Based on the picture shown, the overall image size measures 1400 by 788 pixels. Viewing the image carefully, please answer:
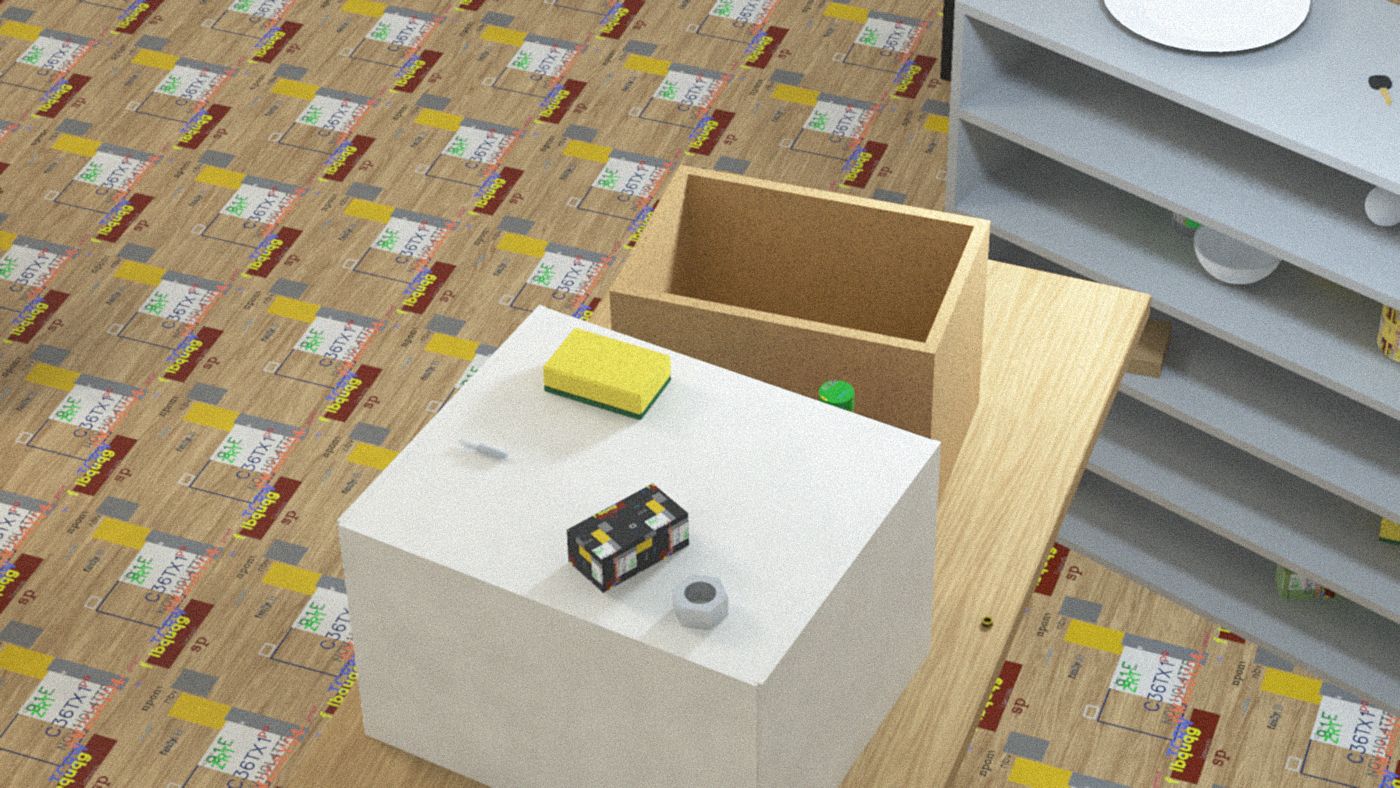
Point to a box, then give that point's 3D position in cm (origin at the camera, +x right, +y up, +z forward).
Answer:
(628, 537), at (-5.6, -11.2, 229.3)

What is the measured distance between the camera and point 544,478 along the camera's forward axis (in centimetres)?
240.2

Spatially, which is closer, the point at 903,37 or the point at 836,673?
the point at 836,673

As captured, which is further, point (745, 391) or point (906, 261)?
point (906, 261)

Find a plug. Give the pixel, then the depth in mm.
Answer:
(486, 449), 2420 mm

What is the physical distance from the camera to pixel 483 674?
2.38 metres

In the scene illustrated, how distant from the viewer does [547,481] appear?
2.40m

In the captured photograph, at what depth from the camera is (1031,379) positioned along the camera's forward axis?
2.87m

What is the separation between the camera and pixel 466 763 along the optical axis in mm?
2472

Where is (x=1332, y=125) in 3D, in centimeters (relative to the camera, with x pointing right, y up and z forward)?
(69.6, 29.5, 323.6)

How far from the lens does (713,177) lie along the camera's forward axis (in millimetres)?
2758

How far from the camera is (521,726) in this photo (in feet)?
7.88

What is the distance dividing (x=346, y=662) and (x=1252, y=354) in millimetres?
1190

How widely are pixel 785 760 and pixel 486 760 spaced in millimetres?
279

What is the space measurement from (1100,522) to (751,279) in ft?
3.79

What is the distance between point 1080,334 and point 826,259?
304mm

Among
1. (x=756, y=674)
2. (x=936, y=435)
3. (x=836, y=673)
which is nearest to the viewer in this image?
(x=756, y=674)

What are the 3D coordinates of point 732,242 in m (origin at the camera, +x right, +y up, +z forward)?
(0.031, 0.144, 2.798)

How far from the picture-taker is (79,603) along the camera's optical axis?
12.366 ft
